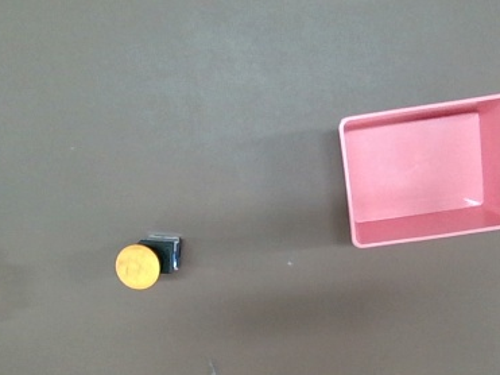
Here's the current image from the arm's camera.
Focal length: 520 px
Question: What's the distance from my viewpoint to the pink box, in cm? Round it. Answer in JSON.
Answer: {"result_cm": 49}

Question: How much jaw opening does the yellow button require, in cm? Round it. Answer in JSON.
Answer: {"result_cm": 4}

